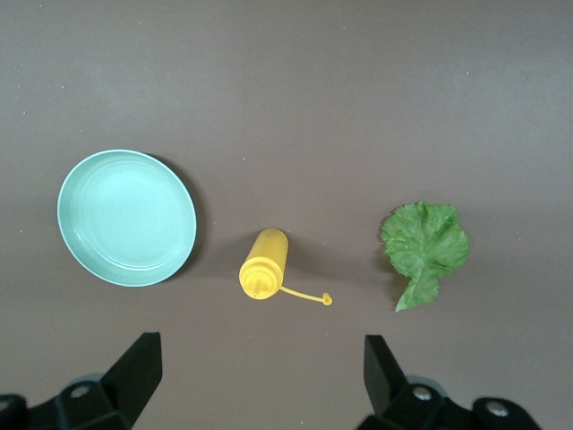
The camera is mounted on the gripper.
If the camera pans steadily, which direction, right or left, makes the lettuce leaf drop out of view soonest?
Left.
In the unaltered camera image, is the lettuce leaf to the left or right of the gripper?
Right.
